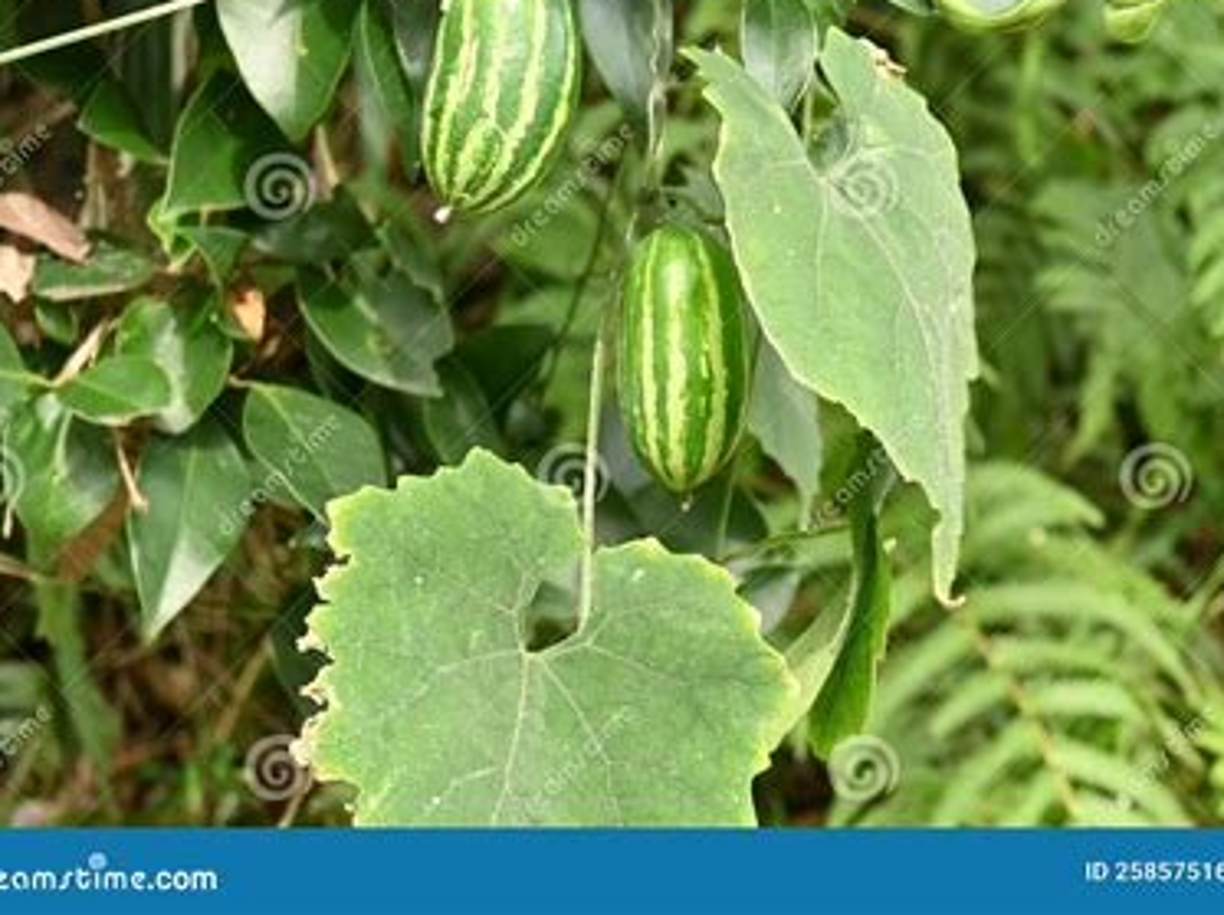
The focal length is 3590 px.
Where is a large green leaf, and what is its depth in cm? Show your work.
Position in the image: (861, 260)
Opposite edges: (723, 57), (946, 595)
Size in the image = √((946 - 723)² + (595 - 57)²) = 582 px
Physical size ≈ 12.3 cm
Depth = focal length × physical size / size in the image = 3590 × 12.3 / 582 = 75.9 cm
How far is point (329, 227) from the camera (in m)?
0.921
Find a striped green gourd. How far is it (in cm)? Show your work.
Position in the image: (684, 355)
Opposite edges: (680, 227), (687, 490)
Size in the image = √((687 - 680)² + (490 - 227)²) = 263 px
Physical size ≈ 5.8 cm
Depth = focal length × physical size / size in the image = 3590 × 5.8 / 263 = 79.2 cm
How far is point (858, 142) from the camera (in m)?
0.810
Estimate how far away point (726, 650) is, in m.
0.764
